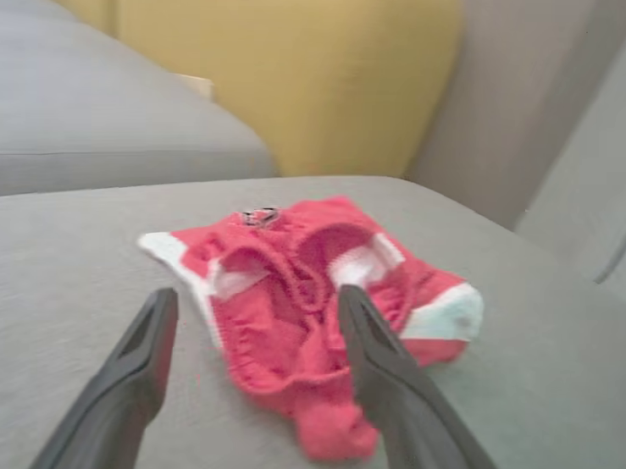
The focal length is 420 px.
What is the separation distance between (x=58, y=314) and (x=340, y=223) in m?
0.175

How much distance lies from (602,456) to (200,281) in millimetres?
299

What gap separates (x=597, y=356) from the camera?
1.309 ft

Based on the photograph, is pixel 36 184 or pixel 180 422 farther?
pixel 36 184

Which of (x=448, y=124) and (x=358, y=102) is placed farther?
(x=448, y=124)

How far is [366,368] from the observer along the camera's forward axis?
82 millimetres

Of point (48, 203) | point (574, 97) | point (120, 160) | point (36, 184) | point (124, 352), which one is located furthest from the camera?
point (574, 97)

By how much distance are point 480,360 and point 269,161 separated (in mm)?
583

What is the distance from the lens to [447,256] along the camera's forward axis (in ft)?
1.534

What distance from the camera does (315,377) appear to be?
201 millimetres

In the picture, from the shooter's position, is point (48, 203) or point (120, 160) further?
point (120, 160)

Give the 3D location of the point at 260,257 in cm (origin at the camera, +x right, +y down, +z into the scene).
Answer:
(-3.1, 1.4, 24.5)

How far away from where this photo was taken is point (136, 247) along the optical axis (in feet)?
1.008

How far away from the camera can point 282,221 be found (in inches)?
11.13

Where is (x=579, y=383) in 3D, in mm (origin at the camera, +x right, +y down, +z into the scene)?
(215, 121, 352)

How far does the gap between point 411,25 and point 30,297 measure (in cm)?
73.1

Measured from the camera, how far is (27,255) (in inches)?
10.39

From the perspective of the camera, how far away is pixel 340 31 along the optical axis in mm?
726

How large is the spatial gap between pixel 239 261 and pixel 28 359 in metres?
0.126

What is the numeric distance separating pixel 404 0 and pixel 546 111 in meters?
0.348

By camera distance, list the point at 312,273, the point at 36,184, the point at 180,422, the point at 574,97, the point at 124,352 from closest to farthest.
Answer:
1. the point at 124,352
2. the point at 180,422
3. the point at 312,273
4. the point at 36,184
5. the point at 574,97

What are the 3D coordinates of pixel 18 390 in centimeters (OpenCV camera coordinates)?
(-14.3, 7.6, 17.8)

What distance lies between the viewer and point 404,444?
0.227 ft
